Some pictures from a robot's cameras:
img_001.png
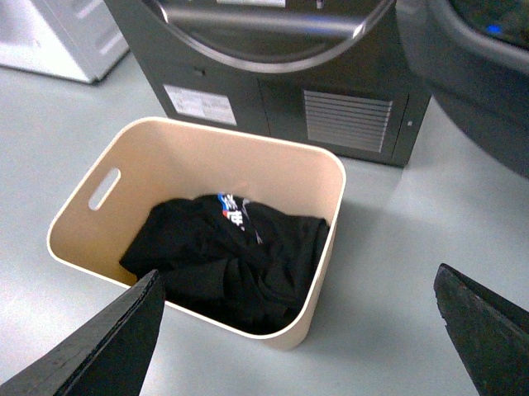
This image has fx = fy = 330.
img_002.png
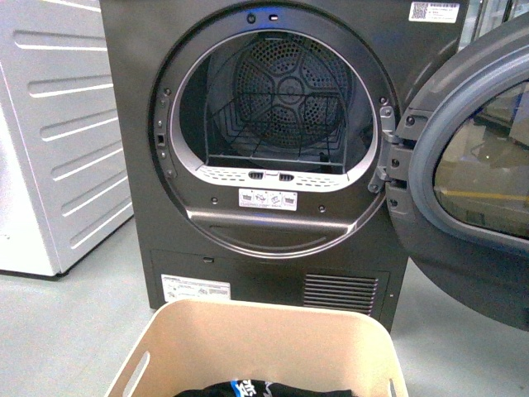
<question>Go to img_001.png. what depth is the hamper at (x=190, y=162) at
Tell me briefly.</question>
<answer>0.555 meters, roughly.</answer>
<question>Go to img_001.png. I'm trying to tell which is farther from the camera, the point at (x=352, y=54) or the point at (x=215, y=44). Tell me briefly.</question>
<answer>The point at (x=215, y=44), it's more distant.</answer>
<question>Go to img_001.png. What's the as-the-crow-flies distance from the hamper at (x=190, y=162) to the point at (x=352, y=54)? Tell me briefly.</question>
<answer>I get 0.308 meters.</answer>
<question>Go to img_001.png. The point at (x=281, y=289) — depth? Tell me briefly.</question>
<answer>That's 0.495 meters.</answer>
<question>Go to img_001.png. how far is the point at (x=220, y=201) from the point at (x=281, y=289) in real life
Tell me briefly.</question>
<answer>~0.212 meters</answer>
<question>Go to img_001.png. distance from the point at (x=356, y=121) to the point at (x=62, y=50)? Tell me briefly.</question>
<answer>It comes to 0.800 meters.</answer>
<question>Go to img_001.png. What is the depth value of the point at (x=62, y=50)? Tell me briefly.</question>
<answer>It's about 0.873 meters away.</answer>
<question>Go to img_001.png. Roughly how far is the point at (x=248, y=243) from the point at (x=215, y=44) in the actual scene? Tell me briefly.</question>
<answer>I'd say 0.357 meters.</answer>
